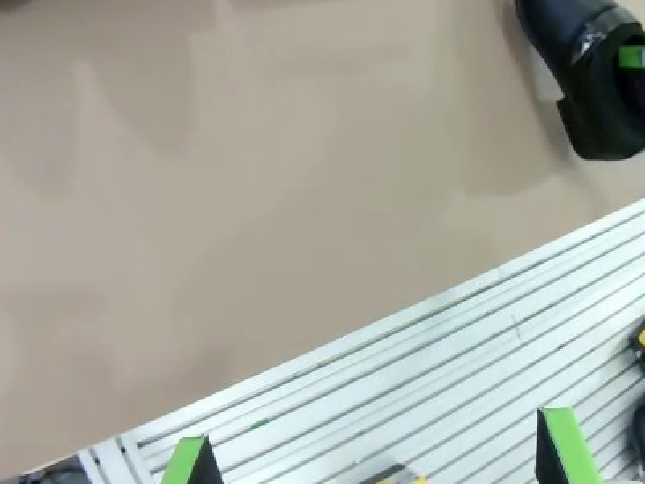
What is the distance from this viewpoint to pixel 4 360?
380mm

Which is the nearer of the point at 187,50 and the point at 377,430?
the point at 187,50

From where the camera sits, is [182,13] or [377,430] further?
[377,430]

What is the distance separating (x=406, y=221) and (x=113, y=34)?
0.293 meters

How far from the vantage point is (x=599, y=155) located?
0.533m

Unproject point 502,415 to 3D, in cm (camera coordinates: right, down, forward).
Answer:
(22.8, 22.1, 69.7)

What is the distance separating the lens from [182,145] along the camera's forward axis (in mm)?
441

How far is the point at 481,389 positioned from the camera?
68.8 cm

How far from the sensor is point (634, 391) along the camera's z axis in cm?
78.8

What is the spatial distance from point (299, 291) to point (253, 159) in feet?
0.366

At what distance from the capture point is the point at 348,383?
2.055 feet

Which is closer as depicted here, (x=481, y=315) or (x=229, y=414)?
(x=229, y=414)

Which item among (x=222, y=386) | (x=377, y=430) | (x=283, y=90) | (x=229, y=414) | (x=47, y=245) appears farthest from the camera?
(x=377, y=430)

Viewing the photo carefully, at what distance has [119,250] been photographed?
0.418 metres

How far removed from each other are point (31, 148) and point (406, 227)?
1.037 feet

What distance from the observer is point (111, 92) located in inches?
16.66

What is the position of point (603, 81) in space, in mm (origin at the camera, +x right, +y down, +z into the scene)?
(259, -154, 488)

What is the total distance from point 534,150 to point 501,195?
7.0 centimetres

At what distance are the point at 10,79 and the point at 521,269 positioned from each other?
2.018ft

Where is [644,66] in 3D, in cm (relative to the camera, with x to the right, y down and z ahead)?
(29.9, -17.0, 47.6)

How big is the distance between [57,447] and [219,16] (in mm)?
363

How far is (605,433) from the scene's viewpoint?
0.762 metres

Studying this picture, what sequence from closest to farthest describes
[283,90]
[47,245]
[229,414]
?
1. [47,245]
2. [283,90]
3. [229,414]
